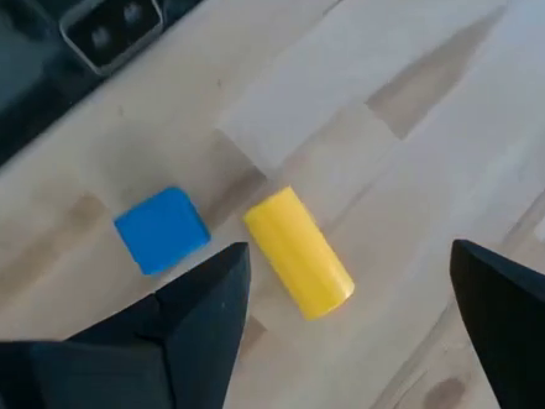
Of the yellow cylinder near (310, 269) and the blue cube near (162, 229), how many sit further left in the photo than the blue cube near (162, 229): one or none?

none

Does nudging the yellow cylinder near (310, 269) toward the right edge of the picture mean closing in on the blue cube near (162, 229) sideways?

no

